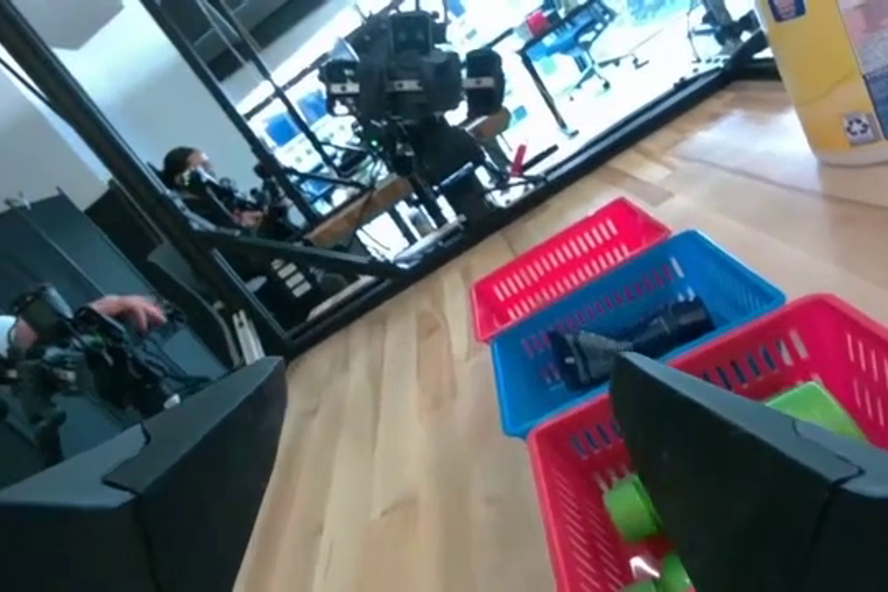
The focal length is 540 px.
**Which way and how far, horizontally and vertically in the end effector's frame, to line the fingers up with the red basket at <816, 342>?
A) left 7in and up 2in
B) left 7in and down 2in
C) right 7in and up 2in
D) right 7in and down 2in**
D) right 7in and down 2in

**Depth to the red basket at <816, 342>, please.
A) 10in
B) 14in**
A) 10in

